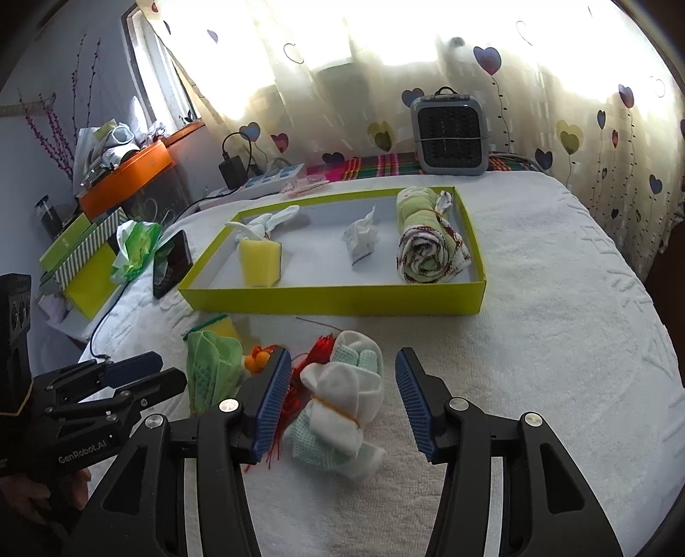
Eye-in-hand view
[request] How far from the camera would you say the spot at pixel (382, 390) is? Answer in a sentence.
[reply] The spot at pixel (382, 390) lies at roughly 14.3 cm from the camera.
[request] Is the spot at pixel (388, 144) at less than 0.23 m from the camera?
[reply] No.
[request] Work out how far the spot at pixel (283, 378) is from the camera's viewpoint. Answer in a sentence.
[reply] Looking through the camera, the spot at pixel (283, 378) is about 10.6 cm away.
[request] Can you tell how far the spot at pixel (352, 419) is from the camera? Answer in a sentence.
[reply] The spot at pixel (352, 419) appears at a camera distance of 12.6 cm.
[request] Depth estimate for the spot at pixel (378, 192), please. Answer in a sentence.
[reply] Relative to the camera, the spot at pixel (378, 192) sits at a depth of 27.8 cm.
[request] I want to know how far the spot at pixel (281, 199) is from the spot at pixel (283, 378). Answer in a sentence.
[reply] A straight line from the spot at pixel (281, 199) to the spot at pixel (283, 378) would be 36.4 cm long.
